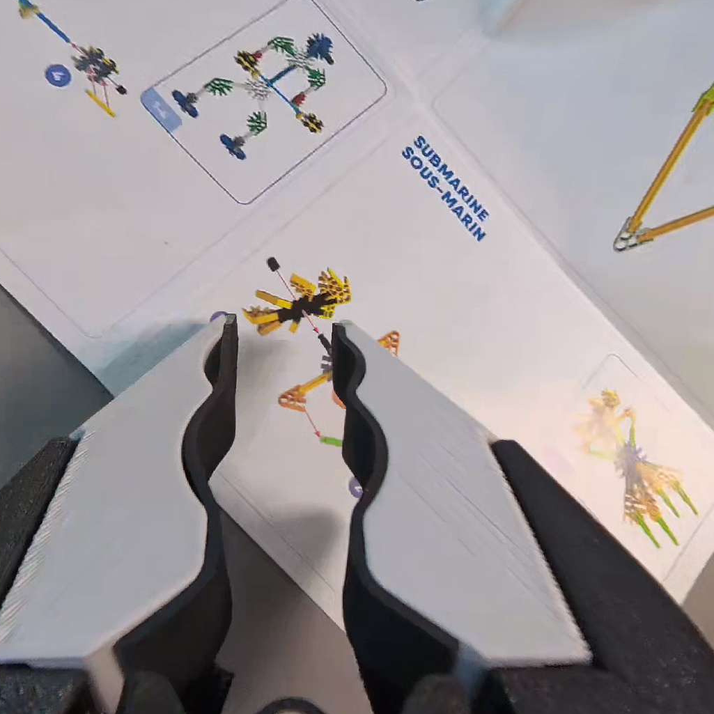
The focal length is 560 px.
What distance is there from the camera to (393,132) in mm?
199

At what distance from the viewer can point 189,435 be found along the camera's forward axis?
92 millimetres

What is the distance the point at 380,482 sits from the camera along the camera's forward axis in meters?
0.088

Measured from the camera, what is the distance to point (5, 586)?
2.52 inches

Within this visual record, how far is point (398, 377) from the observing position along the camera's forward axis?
4.48 inches

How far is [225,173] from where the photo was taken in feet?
0.556

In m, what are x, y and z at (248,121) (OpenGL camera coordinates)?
(-0.036, 0.073, -0.177)

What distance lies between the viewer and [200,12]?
0.179m

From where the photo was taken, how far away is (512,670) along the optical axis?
0.063 metres

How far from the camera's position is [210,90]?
0.571ft

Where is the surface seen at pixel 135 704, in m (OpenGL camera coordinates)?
(-0.023, -0.036, -0.054)
